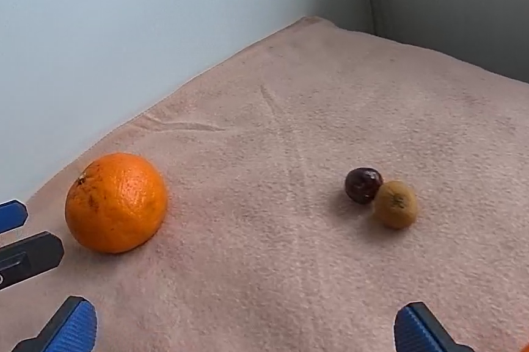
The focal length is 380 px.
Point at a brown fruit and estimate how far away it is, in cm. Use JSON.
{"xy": [394, 203], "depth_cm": 19.4}
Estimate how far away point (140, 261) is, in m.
0.240
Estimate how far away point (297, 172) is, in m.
0.251
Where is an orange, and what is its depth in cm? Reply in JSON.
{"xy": [117, 203], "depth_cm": 22.2}
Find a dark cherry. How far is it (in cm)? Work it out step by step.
Pixel: (364, 185)
Edge pixels: (353, 201), (371, 168)
Size in pixels = √((371 - 353)² + (201 - 168)²) = 38 px
Physical size ≈ 2.3 cm
Distance from the camera = focal length · physical size / size in pixels = 380 · 2.3 / 38 = 23.0 cm
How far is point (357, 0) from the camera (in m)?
0.467
